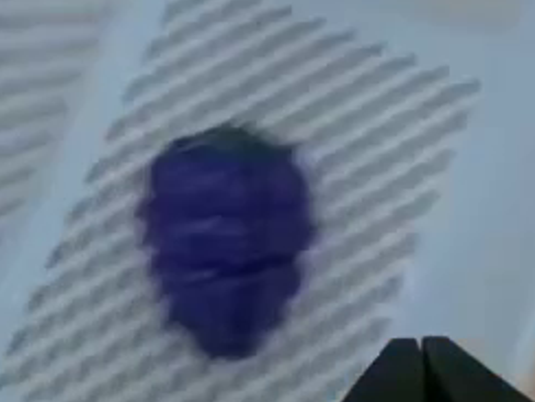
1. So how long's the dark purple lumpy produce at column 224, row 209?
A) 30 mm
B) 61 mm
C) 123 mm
B
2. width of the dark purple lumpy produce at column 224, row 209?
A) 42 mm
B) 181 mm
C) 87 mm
A
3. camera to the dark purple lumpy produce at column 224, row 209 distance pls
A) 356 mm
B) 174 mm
B
